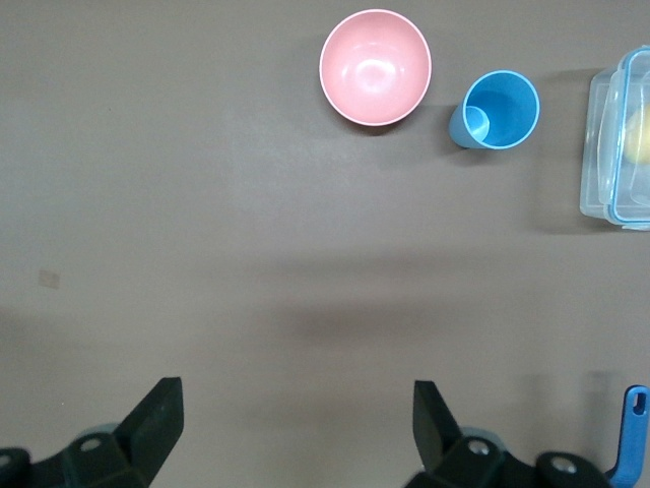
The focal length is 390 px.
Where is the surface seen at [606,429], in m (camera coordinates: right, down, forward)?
(0.417, 0.275, 0.582)

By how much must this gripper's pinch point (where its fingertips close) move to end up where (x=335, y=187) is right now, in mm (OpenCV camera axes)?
(22, -140, 382)

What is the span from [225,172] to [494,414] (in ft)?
1.731

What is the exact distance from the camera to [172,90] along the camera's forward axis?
0.535 m

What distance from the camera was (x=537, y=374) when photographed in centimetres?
57.3

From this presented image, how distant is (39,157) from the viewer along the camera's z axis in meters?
0.550

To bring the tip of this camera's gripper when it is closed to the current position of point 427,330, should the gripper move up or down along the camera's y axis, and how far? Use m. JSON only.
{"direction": "down", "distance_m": 0.064}

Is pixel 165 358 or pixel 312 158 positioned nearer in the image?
pixel 312 158

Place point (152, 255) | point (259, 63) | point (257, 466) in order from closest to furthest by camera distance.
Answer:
point (259, 63) < point (152, 255) < point (257, 466)

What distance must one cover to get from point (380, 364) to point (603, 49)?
1.720ft

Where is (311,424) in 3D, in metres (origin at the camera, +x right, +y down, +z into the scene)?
(-0.025, 0.270, 0.591)

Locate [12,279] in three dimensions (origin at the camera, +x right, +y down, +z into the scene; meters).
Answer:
(-0.464, 0.049, 0.573)

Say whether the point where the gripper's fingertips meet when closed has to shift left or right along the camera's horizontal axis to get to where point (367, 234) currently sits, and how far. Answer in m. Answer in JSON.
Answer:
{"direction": "right", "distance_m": 0.066}

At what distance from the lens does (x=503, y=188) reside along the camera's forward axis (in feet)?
1.775

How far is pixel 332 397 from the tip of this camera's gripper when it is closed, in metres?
0.453

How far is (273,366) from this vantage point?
1.904ft

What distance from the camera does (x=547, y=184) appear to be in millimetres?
539

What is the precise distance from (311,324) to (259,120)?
296 mm

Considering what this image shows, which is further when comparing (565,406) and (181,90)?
(565,406)

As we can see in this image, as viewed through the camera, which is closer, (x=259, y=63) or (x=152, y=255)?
(x=259, y=63)

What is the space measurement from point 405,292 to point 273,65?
36.2cm

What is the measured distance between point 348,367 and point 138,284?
1.084 feet

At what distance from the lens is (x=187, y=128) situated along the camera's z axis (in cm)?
54.1

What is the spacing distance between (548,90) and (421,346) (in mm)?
391

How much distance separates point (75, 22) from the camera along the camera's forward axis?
527mm

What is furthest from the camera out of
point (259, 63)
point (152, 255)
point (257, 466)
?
point (257, 466)

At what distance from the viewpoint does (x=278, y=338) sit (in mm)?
575
